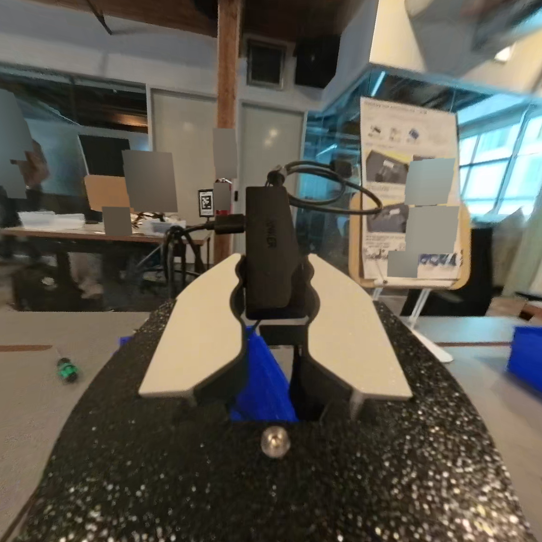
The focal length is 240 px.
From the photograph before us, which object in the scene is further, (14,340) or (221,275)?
(14,340)

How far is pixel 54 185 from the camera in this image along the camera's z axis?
338.3cm

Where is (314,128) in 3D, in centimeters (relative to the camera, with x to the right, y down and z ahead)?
(70.3, -231.1, 394.3)

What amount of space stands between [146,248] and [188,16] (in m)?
3.228

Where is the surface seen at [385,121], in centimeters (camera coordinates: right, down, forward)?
(27.9, -36.6, 59.1)

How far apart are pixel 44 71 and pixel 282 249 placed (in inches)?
187.86

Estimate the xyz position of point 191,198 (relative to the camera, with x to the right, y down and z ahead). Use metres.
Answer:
(-1.204, -1.103, 3.683)

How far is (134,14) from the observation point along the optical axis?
2912 millimetres

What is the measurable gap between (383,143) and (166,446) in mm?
701

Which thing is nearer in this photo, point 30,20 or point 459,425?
point 459,425

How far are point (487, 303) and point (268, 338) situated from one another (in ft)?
4.641

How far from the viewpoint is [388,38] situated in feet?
7.549

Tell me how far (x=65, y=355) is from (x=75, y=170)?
4068mm

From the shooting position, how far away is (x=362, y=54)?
8.104ft

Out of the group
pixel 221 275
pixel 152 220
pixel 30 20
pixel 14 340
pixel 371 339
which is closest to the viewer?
pixel 371 339

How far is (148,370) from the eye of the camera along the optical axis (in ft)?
0.221

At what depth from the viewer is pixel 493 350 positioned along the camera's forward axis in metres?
0.627

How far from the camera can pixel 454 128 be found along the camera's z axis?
634 mm

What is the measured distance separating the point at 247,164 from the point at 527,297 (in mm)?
3473

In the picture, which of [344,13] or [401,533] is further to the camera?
[344,13]

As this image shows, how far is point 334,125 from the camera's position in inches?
157.51

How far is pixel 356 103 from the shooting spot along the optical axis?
3570mm

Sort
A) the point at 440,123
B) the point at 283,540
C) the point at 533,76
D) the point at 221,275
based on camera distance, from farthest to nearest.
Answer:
the point at 533,76
the point at 440,123
the point at 221,275
the point at 283,540
